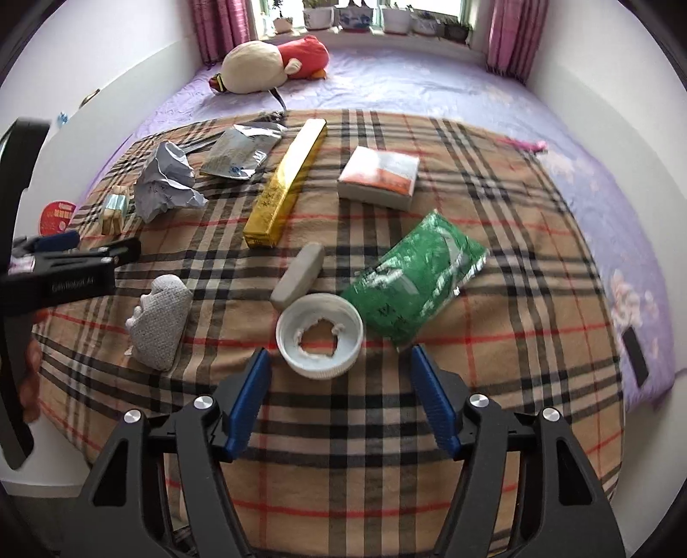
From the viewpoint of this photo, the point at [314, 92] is 33.9 inches away.
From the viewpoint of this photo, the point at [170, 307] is 4.7 inches away.
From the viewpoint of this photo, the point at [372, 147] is 8.3 inches away.
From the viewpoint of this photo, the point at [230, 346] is 4.9 inches away.
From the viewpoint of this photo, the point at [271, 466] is 3.8 inches away.
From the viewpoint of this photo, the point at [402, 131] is 9.0 inches away.
